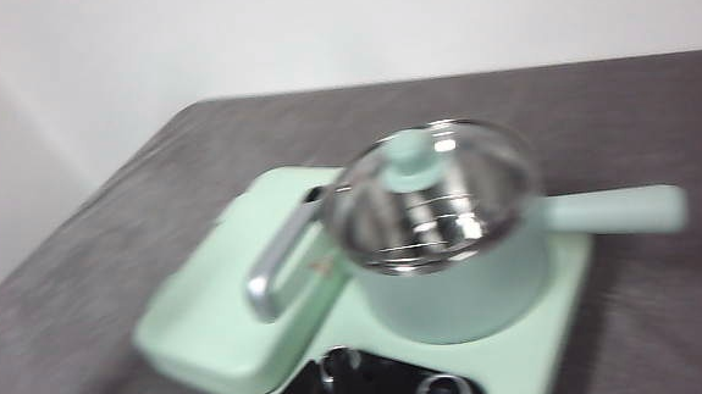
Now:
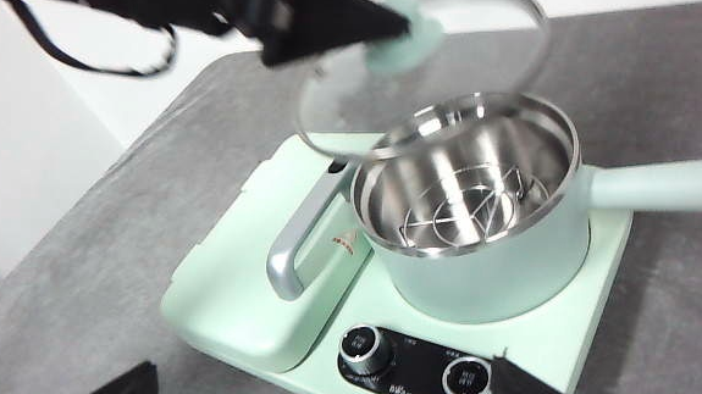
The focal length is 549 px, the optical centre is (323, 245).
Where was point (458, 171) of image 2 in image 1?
[428, 201]
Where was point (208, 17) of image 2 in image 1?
moved
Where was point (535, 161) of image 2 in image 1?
[499, 191]
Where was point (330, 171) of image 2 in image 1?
[306, 200]
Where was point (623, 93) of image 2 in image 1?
[578, 135]
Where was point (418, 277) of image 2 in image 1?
[392, 296]
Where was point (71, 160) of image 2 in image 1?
[40, 199]
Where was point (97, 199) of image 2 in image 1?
[68, 234]
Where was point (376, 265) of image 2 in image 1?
[352, 289]
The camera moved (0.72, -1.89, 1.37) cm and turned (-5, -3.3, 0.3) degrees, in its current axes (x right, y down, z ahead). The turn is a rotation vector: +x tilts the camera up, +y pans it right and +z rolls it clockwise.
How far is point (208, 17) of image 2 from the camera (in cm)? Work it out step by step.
In image 1: it moved, so can't triangulate
Depth: about 31.9 cm
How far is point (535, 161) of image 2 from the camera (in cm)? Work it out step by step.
In image 1: (499, 191)
Lens distortion: small
With the camera's turn undone = (499, 191) rotated by (5, 3.3, -0.3) degrees = (537, 139)
Disparity in y = 139 - 161 = -22 px
Pixels from centre = 139 - 245 = -106 px
Depth = (focal length * move down - pixels from centre * move ahead) / disparity = (549 * (-1.89) - (-106) * 1.37) / (-22) = (-1037.61 - (-145.22)) / (-22) = -892.39 / (-22) = 40.6 cm
